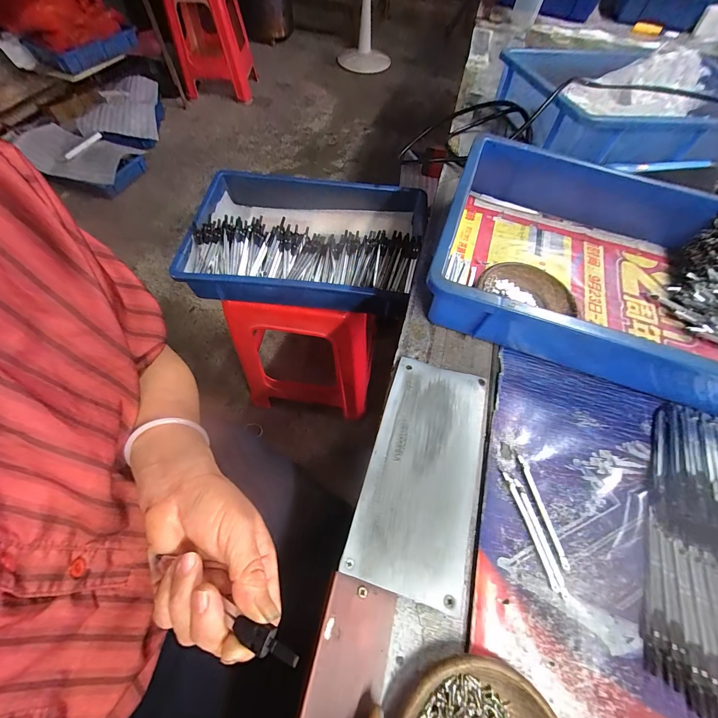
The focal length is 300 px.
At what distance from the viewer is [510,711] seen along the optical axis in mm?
204

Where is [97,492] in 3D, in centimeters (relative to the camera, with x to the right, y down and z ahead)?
(-19.3, 9.9, 22.5)

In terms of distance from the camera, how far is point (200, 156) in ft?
4.86

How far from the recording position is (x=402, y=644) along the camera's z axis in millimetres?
222

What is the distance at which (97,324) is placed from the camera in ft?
0.73

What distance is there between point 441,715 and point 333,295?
0.47 meters

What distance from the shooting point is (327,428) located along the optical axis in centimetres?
94.0

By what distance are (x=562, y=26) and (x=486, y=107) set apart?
63.0 centimetres

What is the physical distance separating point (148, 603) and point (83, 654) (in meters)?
0.04

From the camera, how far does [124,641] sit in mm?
241

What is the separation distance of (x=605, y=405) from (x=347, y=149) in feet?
5.49

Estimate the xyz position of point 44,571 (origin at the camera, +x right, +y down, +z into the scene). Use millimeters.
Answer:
(-217, 147, 210)

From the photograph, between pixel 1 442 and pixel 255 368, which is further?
pixel 255 368

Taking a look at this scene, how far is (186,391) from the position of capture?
1.071 feet

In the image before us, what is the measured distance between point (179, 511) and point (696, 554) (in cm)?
41.7

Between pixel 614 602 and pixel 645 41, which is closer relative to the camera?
pixel 614 602

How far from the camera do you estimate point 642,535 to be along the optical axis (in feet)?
0.86

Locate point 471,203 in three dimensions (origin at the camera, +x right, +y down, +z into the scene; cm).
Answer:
(16.6, -22.9, 45.0)

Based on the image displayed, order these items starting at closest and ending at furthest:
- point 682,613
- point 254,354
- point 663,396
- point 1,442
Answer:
point 1,442 < point 682,613 < point 663,396 < point 254,354

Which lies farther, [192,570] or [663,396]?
[663,396]

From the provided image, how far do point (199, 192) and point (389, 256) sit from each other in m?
1.20

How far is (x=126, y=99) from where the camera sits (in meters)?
1.35

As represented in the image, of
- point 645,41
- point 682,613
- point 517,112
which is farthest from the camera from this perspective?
point 645,41
